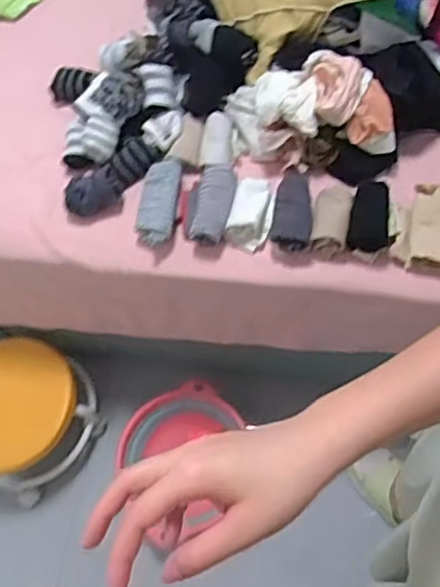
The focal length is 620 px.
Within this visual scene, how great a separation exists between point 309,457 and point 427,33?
2.543 feet

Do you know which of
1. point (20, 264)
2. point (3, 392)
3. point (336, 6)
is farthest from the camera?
point (3, 392)

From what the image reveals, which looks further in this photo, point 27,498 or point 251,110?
point 27,498

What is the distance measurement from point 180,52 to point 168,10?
7.55 inches

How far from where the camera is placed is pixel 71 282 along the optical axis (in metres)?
1.060

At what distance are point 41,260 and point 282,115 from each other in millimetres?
440

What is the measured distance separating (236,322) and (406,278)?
31.7cm

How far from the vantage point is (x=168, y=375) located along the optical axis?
1.401m

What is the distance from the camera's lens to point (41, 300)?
116.8cm

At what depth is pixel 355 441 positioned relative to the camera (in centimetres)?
37.1

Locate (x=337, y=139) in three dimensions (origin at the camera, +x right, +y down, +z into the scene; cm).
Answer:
(18.1, -24.0, 93.0)

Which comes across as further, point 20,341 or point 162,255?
point 20,341

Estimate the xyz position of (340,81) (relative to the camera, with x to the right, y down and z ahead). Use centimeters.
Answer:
(18.3, -32.2, 90.0)

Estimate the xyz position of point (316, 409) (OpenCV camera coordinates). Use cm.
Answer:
(5.8, 6.7, 37.9)

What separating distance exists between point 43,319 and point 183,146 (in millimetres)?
473

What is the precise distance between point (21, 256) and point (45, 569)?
74.9cm

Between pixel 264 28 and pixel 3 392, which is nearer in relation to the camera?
pixel 264 28

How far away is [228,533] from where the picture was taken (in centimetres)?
35.3

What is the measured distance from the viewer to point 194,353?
1.384m

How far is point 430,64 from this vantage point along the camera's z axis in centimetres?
93.4

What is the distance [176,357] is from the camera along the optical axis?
138.5 centimetres

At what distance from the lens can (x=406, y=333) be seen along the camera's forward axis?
1.014m

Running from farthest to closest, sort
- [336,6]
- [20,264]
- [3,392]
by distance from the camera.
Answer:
1. [3,392]
2. [20,264]
3. [336,6]
